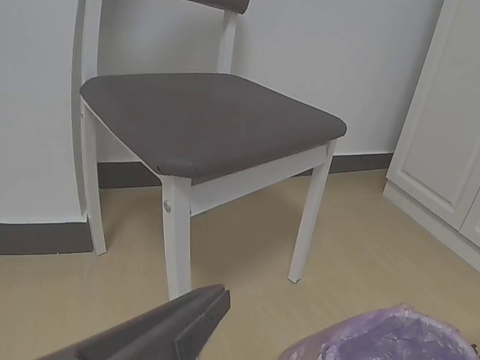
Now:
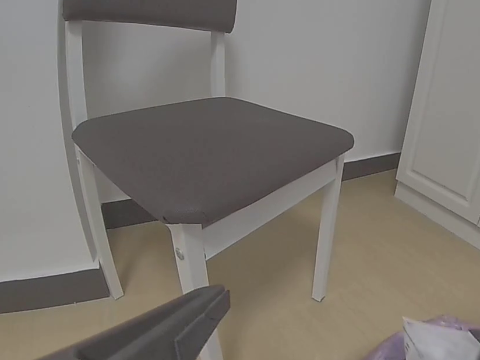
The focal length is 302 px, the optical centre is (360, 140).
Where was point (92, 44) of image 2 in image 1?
[111, 7]
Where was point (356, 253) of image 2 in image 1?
[337, 243]
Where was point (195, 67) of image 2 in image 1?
[204, 43]
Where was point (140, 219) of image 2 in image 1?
[133, 182]
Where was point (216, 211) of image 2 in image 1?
[208, 169]
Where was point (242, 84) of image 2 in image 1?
[247, 64]
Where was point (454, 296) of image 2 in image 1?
[427, 297]
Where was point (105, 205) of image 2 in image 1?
[101, 164]
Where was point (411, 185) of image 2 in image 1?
[400, 185]
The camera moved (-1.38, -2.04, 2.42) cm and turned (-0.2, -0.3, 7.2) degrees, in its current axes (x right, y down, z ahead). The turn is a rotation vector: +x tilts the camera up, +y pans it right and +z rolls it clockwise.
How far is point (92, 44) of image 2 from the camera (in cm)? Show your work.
Match in image 1: (111, 7)
Lens distortion: too large to triangulate
Depth by eye ≈ 58.1 cm
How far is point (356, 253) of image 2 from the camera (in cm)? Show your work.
Match in image 1: (337, 243)
Lens distortion: small
With the camera's turn undone = (337, 243) rotated by (0.2, 0.3, -7.2) degrees = (352, 244)
Parallax in y = 244 − 253 = -9 px, too small to triangulate
Depth by eye ≈ 89.3 cm
